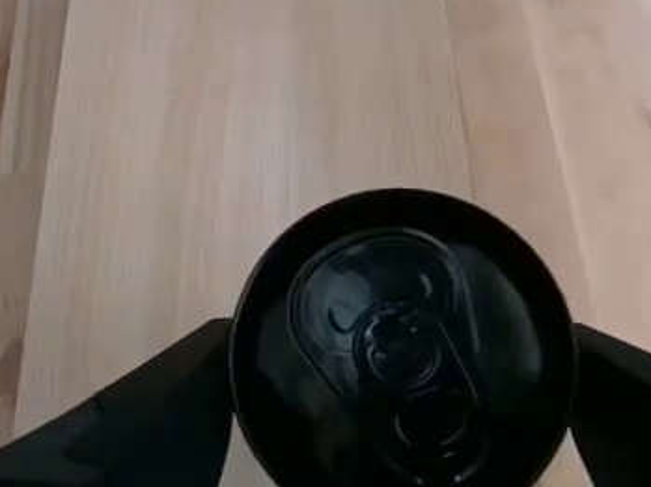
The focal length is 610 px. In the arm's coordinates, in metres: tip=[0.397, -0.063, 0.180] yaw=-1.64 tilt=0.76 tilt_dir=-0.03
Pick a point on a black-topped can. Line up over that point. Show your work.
Black-topped can: at (403, 359)
Spot straight below the gripper: (412, 343)
Gap right in the image ≈ -0.003 m
Gap up in the image ≈ -0.007 m
Image right, in the arm's axes = (cos(yaw), sin(yaw)) = (cos(-1.64), sin(-1.64)) = (-0.069, -0.998)
Image up, in the arm's axes = (-sin(yaw), cos(yaw)) = (0.998, -0.069)
Move = gap right · image right + gap up · image up = -0.003 · (-0.069, -0.998) + (-0.007) · (0.998, -0.069) = (-0.007, 0.003) m
Target = tip + move = (0.397, -0.063) + (-0.007, 0.003) = (0.390, -0.060) m
Length of the move = √((-0.007)² + 0.003²) = 0.008 m
Lined up already (within 0.02 m)? 0.008 < 0.02, so yes
